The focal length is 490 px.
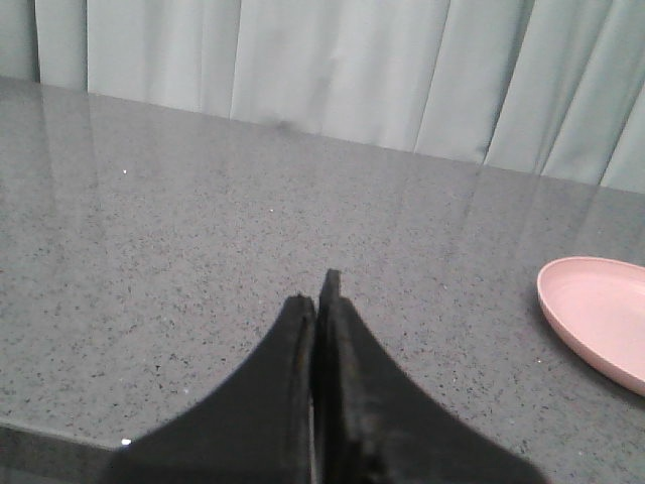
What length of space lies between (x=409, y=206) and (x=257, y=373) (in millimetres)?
560

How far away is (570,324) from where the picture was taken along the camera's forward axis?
0.432m

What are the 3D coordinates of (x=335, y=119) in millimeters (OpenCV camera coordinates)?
(19, -168, 827)

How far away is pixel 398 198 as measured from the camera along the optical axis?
2.113ft

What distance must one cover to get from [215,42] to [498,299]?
59.4cm

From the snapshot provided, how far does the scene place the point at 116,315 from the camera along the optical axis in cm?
36.7

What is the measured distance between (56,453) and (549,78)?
0.767m

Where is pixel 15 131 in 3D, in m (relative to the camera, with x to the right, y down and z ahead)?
(-0.406, -0.116, 0.658)

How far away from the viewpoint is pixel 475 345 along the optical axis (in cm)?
39.7

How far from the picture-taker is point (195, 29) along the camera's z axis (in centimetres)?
79.2

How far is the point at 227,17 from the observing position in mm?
777

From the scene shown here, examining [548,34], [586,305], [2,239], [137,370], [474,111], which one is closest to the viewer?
[137,370]

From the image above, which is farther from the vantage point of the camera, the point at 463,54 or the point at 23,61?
the point at 23,61

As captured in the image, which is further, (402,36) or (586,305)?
(402,36)

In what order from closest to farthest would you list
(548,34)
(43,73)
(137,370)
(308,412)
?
(308,412)
(137,370)
(548,34)
(43,73)

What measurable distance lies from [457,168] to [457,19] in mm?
222

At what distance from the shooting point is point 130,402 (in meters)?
0.300

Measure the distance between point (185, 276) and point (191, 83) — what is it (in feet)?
1.652

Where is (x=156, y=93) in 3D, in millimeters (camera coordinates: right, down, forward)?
(-284, -215, 845)

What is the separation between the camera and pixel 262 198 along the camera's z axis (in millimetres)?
583

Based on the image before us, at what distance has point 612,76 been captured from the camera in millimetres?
744

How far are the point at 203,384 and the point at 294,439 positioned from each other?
10.85 inches
